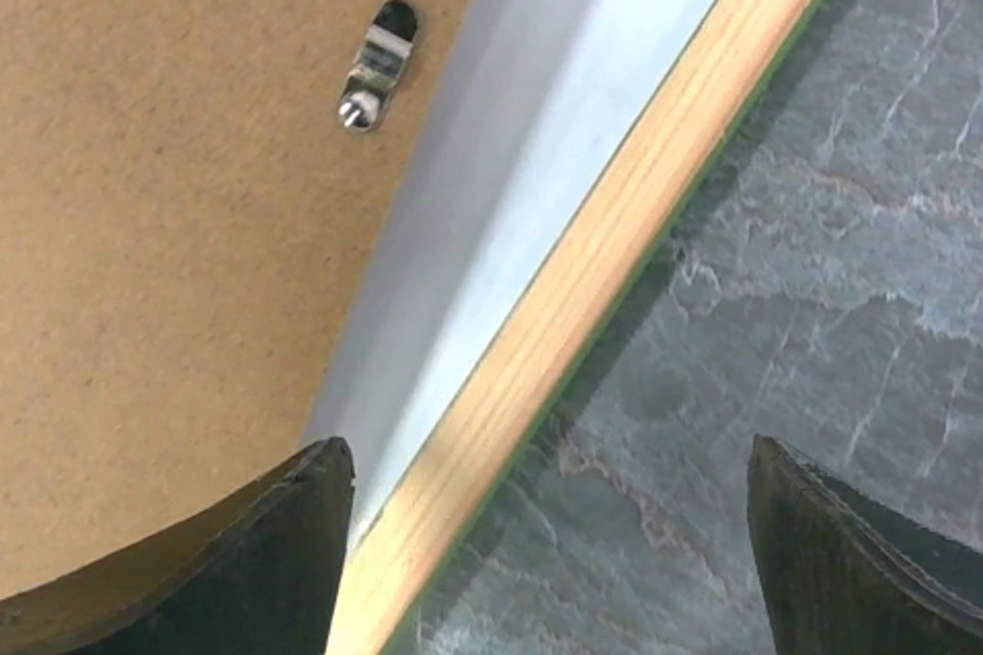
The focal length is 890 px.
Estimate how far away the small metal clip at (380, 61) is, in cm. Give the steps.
Actual size ~ 2.8 cm
Edges: (349, 130), (407, 3)
Size in the image = sqrt((407 - 349)**2 + (130 - 3)**2) = 140 px
Distance from the camera = focal length * actual size / size in the image = 890 * 2.8 / 140 = 17.8 cm
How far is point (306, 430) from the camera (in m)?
0.184
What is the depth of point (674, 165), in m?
0.171
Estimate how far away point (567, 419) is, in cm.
18.9
